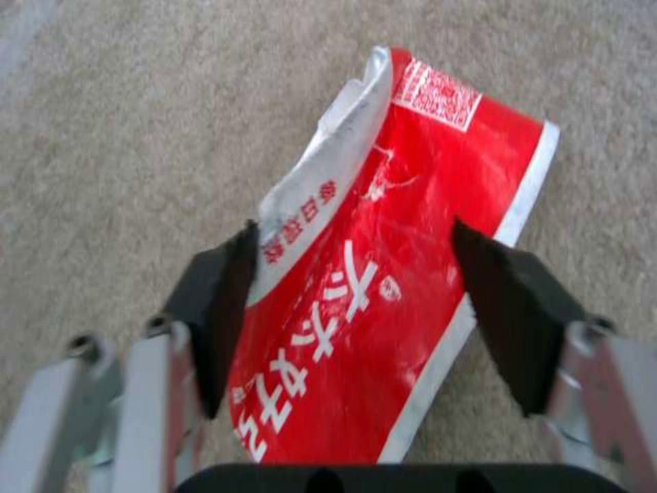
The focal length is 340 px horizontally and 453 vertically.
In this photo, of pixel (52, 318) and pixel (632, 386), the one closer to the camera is pixel (632, 386).
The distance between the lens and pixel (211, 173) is 7.9 inches.
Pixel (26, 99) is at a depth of 11.1 inches.
